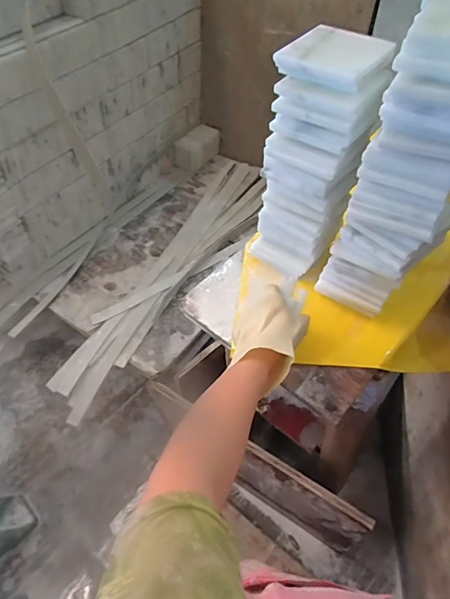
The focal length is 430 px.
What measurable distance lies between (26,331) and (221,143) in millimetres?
1081

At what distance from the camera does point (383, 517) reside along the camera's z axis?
120.8 cm

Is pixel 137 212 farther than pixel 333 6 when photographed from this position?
Yes

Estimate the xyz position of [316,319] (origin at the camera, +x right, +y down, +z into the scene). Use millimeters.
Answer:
(149, 32, 693)

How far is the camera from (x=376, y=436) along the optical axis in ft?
3.976

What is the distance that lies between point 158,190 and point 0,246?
65.2 cm

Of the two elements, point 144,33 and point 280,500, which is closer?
point 280,500

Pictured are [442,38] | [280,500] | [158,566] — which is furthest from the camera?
[280,500]

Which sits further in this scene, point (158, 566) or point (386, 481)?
point (386, 481)

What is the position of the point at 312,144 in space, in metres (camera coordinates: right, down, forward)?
(0.107, -0.189, 0.520)

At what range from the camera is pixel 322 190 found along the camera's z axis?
0.546 meters

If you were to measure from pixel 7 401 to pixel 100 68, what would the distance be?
1130mm

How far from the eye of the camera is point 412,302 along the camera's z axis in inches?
26.17

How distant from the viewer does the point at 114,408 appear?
56.61 inches

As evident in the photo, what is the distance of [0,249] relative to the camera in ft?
4.442

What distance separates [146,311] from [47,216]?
48.4 cm

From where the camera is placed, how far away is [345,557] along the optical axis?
1143 millimetres

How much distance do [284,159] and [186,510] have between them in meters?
0.440

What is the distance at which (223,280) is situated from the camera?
717 millimetres

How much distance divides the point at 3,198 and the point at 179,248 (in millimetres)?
556

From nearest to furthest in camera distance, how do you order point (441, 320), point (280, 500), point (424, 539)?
point (441, 320) → point (424, 539) → point (280, 500)

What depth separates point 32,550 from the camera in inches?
46.33

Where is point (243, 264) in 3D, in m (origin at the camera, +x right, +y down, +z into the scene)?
(0.032, -0.060, 0.730)
